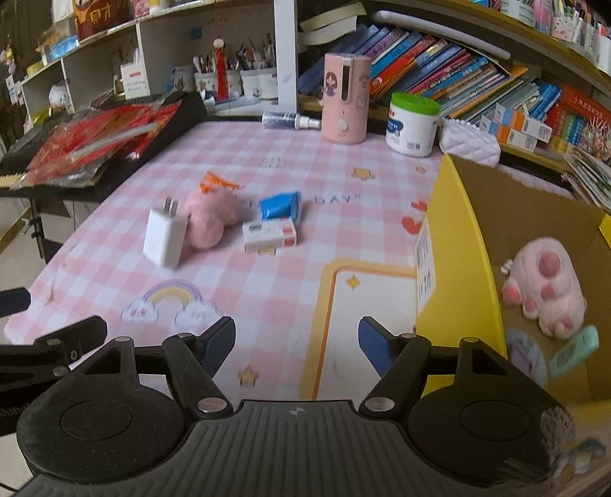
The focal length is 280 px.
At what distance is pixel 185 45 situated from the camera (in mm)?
676

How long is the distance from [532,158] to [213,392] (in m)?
0.735

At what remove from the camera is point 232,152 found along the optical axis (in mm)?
468

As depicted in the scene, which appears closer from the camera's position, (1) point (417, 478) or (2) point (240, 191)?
(1) point (417, 478)

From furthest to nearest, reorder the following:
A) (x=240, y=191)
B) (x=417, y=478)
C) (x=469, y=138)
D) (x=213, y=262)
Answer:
(x=469, y=138) → (x=240, y=191) → (x=213, y=262) → (x=417, y=478)

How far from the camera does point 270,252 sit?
29.6 cm

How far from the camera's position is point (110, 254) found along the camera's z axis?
0.975 feet

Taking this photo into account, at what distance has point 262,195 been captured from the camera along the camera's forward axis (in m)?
0.368

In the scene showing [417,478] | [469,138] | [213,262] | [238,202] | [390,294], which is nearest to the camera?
[417,478]

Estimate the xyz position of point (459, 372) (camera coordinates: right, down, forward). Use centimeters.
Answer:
(4.5, 3.2, 6.4)

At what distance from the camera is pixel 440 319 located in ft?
0.569

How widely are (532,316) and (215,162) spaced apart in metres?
0.487

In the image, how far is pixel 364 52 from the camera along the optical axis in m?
0.487

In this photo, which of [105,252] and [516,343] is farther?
[105,252]

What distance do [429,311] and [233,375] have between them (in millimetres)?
160

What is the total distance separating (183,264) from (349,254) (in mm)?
174

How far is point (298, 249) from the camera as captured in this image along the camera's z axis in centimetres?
30.0

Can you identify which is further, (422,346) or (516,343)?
(516,343)

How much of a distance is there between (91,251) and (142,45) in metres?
0.606

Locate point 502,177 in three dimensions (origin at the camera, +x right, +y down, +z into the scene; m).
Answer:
(0.194, -0.072, 0.208)

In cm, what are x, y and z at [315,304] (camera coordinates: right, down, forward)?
(1.8, 4.5, 25.1)

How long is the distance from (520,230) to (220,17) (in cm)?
93.0

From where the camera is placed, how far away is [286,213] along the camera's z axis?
31.5 centimetres
